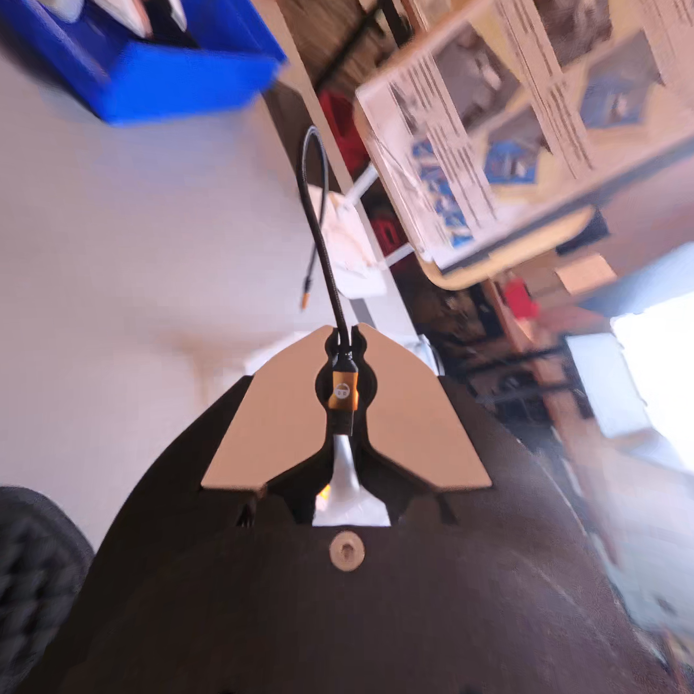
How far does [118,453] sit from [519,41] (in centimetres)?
64.3

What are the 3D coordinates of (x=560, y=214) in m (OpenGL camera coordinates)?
(0.293, 0.182, -0.400)

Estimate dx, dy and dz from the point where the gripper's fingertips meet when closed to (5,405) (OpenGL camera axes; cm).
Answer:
(-24.6, -5.1, -6.6)

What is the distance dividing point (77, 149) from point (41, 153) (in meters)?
0.032

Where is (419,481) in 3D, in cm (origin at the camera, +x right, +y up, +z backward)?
(1.6, -3.0, -6.4)

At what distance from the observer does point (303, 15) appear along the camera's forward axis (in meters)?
2.601

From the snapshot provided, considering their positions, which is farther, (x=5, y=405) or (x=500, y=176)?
(x=500, y=176)

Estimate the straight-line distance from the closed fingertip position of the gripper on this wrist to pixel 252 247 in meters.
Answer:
0.333

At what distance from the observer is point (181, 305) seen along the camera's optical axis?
32.2 cm

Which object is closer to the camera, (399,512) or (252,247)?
(399,512)

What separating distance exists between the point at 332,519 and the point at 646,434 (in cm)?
53.7

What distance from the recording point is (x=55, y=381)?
233 millimetres

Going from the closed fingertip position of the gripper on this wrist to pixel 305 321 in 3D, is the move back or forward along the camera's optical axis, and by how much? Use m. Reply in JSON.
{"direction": "forward", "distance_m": 0.304}

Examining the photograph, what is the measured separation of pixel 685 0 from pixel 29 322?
0.727 m

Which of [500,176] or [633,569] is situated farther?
[633,569]

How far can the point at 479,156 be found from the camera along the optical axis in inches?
16.23

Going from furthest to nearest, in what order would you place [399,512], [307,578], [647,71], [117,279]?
1. [647,71]
2. [117,279]
3. [399,512]
4. [307,578]

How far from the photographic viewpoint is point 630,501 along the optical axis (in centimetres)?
392.3

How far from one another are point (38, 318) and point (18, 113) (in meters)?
0.202

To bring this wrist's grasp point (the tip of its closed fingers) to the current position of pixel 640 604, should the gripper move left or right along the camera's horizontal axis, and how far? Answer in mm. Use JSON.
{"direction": "right", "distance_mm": 4211}

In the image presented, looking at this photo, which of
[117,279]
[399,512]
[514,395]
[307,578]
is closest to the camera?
[307,578]

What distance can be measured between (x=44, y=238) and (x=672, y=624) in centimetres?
717.4

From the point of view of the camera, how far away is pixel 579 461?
1574 millimetres

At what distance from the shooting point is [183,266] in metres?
0.337

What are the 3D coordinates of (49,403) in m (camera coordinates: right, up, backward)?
(-0.232, -0.044, -0.227)

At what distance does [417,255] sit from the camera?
18.55 inches

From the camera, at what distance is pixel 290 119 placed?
1.924ft
